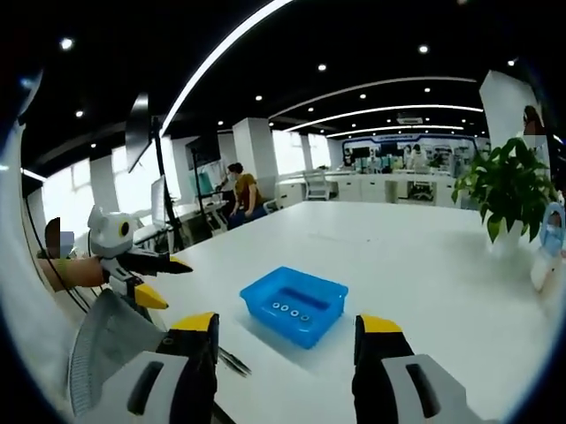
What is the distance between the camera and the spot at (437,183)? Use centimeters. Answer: 180.5 cm
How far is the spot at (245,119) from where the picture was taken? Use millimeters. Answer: 3523 mm
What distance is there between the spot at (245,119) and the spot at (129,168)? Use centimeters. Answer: 337.5 cm
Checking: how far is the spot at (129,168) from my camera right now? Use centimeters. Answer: 76.9 cm
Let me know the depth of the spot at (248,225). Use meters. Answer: 0.974 m
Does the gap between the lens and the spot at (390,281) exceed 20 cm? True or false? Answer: True
